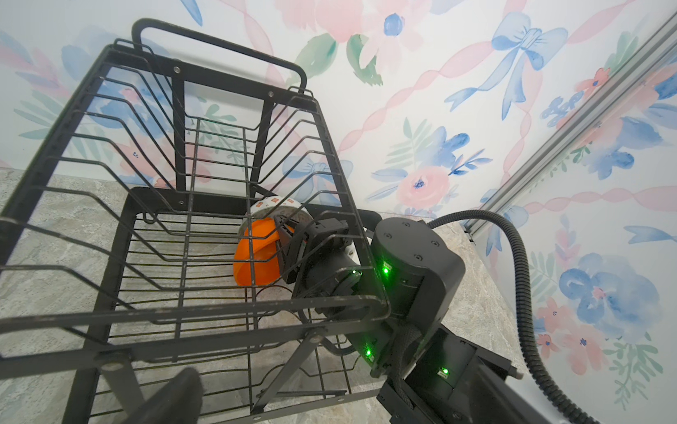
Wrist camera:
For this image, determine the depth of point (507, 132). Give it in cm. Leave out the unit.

60.5

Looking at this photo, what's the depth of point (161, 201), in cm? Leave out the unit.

39.8

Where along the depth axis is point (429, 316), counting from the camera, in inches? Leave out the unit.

7.4

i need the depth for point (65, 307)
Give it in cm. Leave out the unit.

31.8

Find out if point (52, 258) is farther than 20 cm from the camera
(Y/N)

Y

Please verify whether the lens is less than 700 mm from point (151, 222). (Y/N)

Y

